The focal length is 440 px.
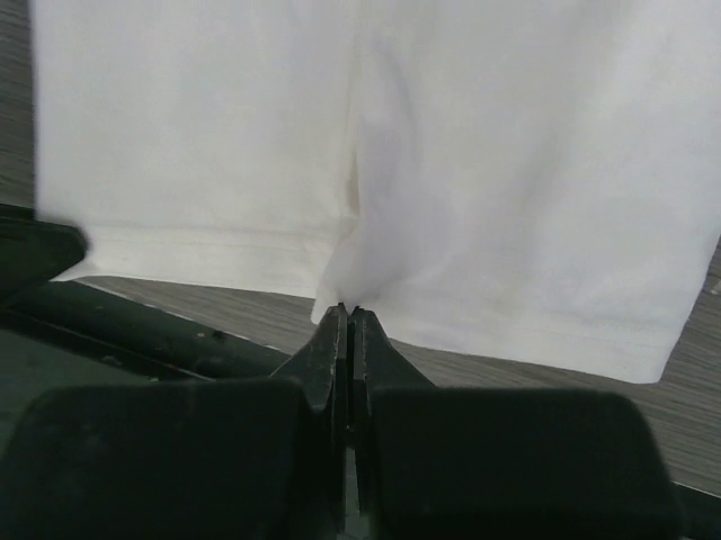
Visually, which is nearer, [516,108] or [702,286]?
[516,108]

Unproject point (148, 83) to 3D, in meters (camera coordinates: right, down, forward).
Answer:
(-0.078, -0.068, 0.160)

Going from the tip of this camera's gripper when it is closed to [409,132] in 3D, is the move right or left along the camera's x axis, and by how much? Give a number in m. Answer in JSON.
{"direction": "right", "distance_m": 0.019}

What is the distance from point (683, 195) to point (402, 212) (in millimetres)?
97

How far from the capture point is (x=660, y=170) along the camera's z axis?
0.15m

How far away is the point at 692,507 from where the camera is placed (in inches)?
8.40

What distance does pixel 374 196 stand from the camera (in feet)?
0.53

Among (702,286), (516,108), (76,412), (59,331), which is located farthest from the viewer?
(59,331)

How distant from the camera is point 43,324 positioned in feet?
0.76

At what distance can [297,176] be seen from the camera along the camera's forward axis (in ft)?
0.55

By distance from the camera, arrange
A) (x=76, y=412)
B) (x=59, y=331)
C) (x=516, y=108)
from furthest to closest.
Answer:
1. (x=59, y=331)
2. (x=516, y=108)
3. (x=76, y=412)

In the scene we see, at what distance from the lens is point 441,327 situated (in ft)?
0.61

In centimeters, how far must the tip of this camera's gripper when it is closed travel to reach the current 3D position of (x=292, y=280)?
4.9

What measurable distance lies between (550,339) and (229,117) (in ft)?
0.51

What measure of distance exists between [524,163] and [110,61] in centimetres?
15.2

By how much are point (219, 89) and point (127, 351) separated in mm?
149

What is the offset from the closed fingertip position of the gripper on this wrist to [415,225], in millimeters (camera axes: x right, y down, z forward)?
(22, -34, 12)

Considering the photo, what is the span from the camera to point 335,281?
0.582 feet

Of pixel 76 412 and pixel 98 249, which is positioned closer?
pixel 76 412

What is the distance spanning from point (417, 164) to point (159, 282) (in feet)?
0.43

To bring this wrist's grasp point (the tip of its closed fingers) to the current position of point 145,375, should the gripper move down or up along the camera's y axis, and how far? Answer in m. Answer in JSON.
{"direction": "down", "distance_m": 0.037}

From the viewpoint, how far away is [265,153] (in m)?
0.17

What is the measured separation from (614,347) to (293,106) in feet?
0.52

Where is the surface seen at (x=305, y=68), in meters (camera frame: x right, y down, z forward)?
(-0.019, -0.070, 0.152)

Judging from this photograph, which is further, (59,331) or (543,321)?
(59,331)

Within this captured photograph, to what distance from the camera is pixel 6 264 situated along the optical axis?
150 millimetres

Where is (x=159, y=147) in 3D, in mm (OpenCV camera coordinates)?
(-77, -46, 167)
